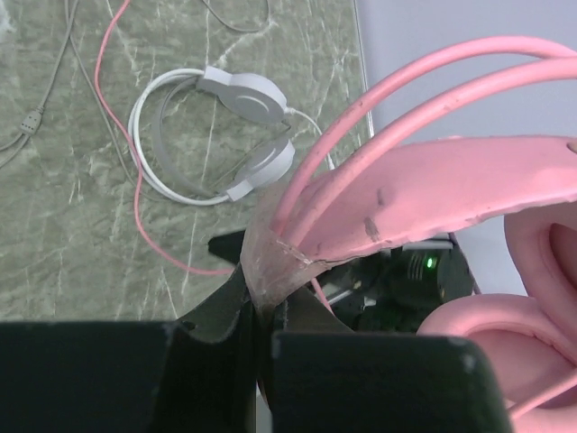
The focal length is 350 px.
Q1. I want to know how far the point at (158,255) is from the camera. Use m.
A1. 0.468 metres

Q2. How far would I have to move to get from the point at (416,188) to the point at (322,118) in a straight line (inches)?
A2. 24.7 inches

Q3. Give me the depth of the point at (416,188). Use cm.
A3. 9.8 centimetres

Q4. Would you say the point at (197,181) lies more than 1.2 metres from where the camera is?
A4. nope

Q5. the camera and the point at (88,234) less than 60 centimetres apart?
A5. yep

